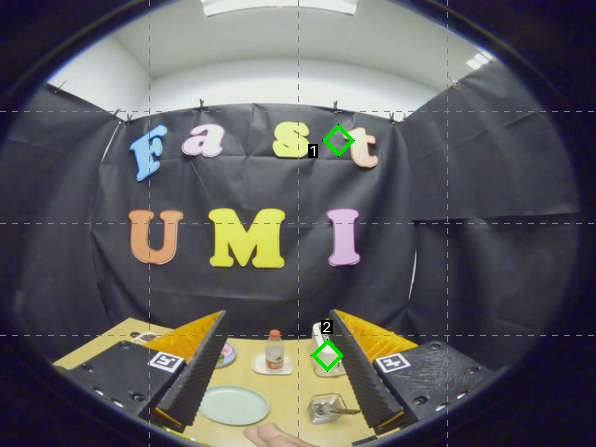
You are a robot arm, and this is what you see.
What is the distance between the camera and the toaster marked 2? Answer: Around 44.2 centimeters.
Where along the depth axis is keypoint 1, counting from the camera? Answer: Around 102.8 centimeters.
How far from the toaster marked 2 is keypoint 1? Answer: Around 113.9 centimeters.
